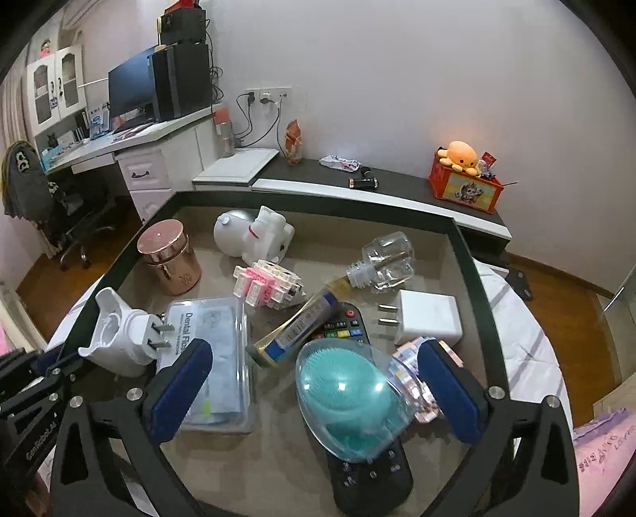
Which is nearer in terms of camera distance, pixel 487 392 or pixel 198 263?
pixel 487 392

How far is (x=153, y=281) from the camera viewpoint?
0.647ft

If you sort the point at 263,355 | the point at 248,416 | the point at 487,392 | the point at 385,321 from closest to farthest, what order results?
1. the point at 487,392
2. the point at 248,416
3. the point at 263,355
4. the point at 385,321

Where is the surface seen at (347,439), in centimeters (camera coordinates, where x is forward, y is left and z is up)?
(10.3, -1.7, -8.5)

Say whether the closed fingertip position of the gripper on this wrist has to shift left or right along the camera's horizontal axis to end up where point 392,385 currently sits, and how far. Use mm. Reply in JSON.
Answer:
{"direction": "right", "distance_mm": 38}

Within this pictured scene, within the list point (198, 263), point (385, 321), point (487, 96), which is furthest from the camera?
point (487, 96)

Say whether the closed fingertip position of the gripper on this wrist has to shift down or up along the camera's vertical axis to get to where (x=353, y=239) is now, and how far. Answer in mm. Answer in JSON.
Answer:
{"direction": "up", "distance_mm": 68}

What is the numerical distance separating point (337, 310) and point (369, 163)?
1.16 m

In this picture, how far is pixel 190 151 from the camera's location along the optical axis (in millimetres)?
907

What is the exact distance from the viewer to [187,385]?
0.260 ft

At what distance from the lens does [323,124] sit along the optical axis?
1.05 m

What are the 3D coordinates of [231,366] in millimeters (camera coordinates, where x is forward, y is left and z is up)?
(127, 47, -53)

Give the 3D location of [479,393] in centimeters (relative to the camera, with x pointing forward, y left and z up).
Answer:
(6.3, -5.8, -4.2)

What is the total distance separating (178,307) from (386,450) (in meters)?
0.16

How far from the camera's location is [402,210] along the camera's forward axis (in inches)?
8.02

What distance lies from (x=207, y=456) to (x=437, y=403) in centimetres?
13.7

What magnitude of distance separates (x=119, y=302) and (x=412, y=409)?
0.648 feet

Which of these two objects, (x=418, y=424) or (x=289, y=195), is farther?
(x=289, y=195)

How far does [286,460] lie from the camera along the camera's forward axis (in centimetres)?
11.6

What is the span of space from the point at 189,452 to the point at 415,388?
0.488 ft

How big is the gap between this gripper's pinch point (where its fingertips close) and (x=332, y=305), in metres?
0.04

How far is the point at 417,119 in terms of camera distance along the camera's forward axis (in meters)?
0.92

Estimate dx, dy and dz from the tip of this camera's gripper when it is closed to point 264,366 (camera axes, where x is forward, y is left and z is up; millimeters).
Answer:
(14, 32, -22)

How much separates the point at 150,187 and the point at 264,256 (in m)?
1.00

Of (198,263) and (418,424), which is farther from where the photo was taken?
(198,263)

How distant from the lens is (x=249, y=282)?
16.0cm

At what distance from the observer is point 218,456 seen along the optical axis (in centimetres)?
11.3
